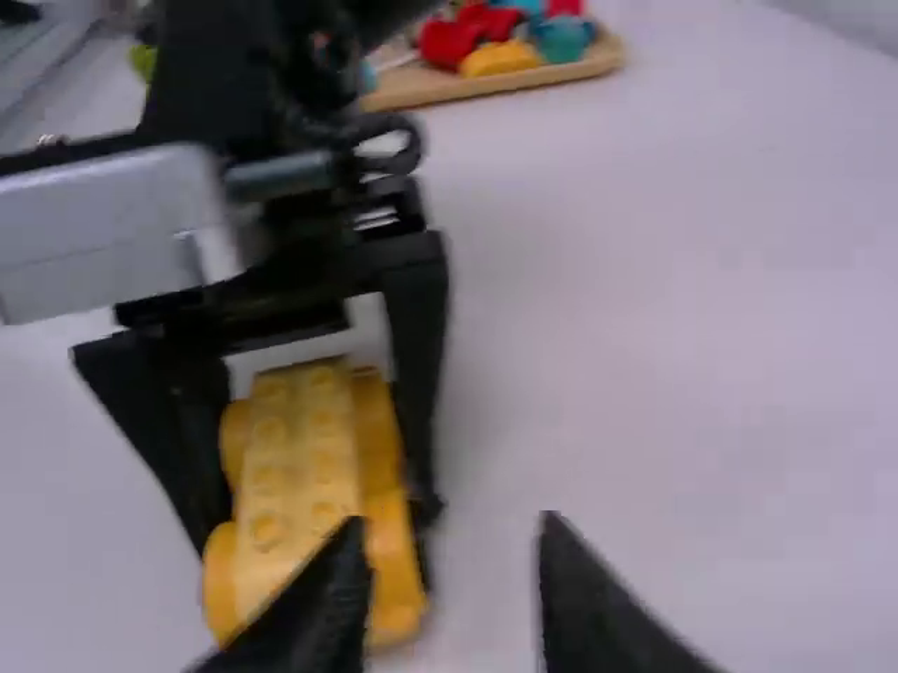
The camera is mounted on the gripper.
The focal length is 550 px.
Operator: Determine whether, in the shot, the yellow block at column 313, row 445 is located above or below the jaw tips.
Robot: above
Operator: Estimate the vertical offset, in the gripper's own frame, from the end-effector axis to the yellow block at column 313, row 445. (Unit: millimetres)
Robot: down by 26 mm
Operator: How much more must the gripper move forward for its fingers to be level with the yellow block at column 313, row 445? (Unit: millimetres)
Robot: about 63 mm
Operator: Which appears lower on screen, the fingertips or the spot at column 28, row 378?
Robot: the fingertips
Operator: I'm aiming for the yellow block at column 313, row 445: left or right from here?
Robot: left
